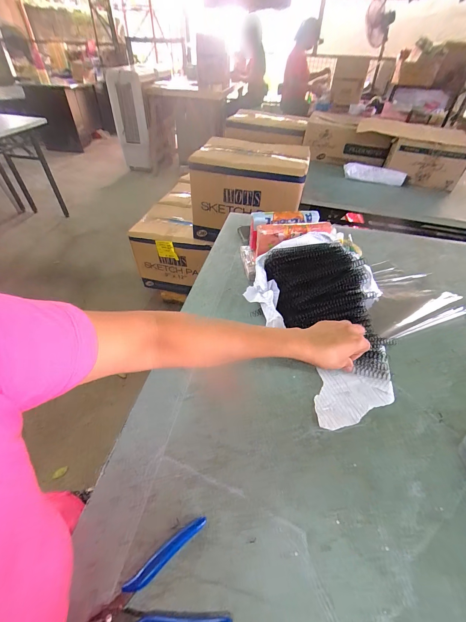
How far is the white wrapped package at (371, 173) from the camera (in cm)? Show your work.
Edge pixels: (343, 169), (405, 180)
Physical size: about 34.1 cm
Size in the image = sqrt((405 - 343)^2 + (180 - 169)^2) = 63 px
Focal length: about 270 px
Depth = focal length * physical size / size in the image = 270 * 34.1 / 63 = 146.1 cm
